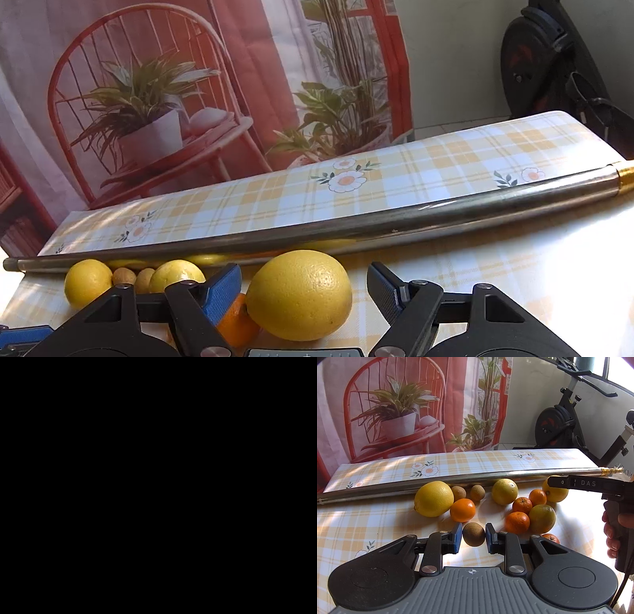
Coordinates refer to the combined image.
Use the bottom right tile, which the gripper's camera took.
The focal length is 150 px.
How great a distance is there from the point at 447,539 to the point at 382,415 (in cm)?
49.2

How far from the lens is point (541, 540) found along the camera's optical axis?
0.087 m

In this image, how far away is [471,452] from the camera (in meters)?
0.396

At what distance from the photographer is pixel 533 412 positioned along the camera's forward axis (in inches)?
48.04

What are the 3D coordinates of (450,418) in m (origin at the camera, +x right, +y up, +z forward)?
(-0.101, 0.337, 0.628)

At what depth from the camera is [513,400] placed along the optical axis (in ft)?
3.669

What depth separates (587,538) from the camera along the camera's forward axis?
0.213m

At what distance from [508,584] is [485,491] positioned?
23.7cm

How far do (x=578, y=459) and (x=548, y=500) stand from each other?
315 mm

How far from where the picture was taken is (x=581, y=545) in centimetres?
20.3

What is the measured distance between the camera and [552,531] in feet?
0.746

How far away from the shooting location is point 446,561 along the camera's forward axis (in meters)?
0.185

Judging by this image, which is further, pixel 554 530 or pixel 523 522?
pixel 554 530

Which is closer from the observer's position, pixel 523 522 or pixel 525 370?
pixel 523 522

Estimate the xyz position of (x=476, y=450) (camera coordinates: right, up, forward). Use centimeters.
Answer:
(2.6, 24.3, 87.4)

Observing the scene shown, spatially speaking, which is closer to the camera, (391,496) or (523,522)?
(523,522)

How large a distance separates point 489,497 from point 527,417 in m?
1.317
